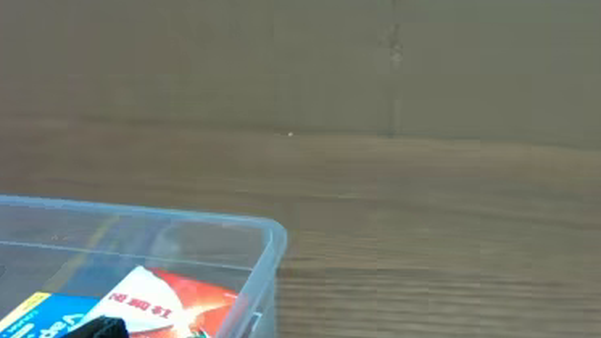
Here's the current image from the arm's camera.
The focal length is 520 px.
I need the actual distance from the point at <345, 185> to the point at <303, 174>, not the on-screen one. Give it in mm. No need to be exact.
The point at <345, 185> and the point at <303, 174> are 54 mm apart.
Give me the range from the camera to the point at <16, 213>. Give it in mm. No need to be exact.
From the viewpoint of this photo, the point at <16, 213> is 356 mm away.
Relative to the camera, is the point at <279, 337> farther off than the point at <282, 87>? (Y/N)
N.
